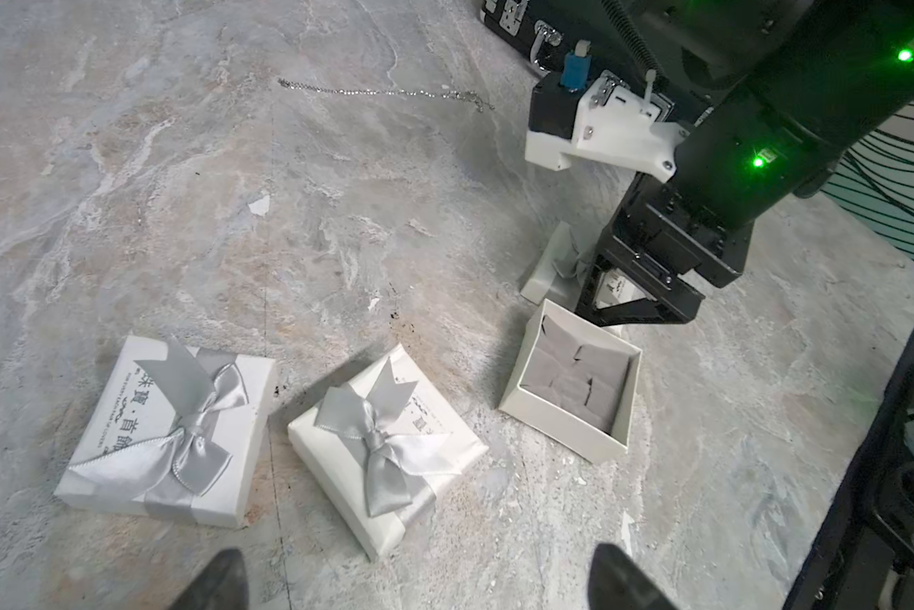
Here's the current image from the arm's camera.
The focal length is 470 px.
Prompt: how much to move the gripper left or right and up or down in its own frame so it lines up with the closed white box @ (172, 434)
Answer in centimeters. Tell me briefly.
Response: You'd move 11.0 centimeters to the left and 5.8 centimeters down.

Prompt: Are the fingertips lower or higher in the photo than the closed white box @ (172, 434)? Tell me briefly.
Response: In the photo, the fingertips appear lower than the closed white box @ (172, 434).

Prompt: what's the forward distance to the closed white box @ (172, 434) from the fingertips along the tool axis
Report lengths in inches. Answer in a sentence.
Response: The approach-axis offset between the TCP and the closed white box @ (172, 434) is 3.9 inches.

